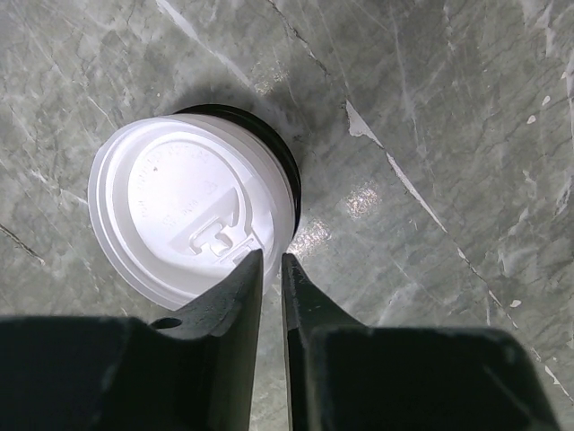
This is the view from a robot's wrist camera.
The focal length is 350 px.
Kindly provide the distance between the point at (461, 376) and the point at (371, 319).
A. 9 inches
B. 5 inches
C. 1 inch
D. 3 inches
A. 9 inches
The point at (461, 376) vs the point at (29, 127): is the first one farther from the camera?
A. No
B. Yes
A. No
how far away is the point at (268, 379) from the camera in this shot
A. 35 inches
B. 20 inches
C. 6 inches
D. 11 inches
D. 11 inches
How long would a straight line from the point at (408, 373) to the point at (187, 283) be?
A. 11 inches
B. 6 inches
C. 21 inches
B. 6 inches
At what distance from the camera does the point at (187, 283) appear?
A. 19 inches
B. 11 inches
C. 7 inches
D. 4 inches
C. 7 inches
